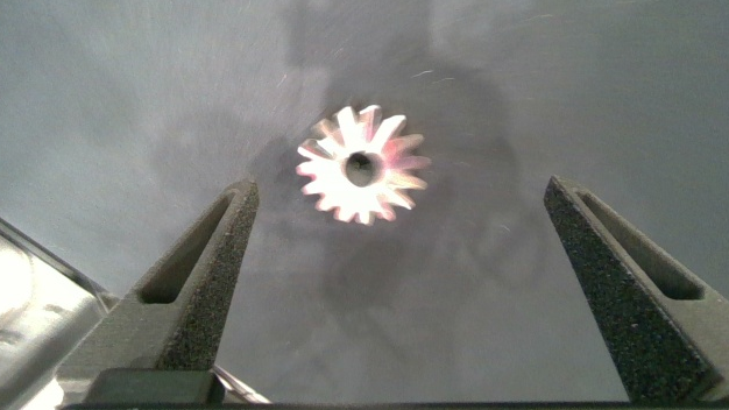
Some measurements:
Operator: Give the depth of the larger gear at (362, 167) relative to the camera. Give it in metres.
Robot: Its depth is about 0.155 m.
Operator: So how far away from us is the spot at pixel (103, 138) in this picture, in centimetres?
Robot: The camera is 17.8 cm from the spot at pixel (103, 138).
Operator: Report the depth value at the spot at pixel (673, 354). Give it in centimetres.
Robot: Maybe 7.0 cm.
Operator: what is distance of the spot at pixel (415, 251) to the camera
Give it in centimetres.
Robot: Maybe 20.0 cm.
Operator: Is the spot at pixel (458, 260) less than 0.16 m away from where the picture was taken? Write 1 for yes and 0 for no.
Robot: 0
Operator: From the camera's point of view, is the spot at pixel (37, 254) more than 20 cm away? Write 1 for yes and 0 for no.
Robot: 1
